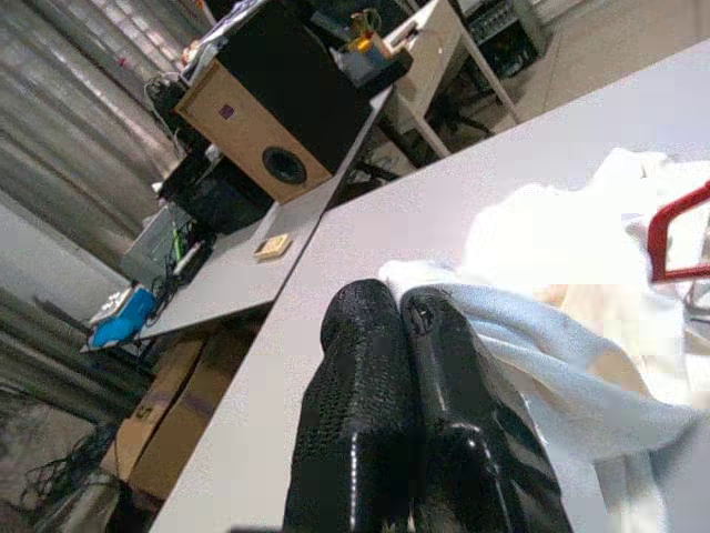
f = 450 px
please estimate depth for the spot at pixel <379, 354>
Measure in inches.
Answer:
About 2.7 inches from the camera.
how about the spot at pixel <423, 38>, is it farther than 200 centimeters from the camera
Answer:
no
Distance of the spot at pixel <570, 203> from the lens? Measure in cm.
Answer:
Its depth is about 37.9 centimeters.
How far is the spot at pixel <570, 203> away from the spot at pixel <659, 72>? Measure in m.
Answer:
0.217 meters or so.
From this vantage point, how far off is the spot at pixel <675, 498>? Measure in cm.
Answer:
Maybe 23.5 centimeters.
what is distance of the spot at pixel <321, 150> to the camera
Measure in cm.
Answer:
It's about 94.9 centimeters away.
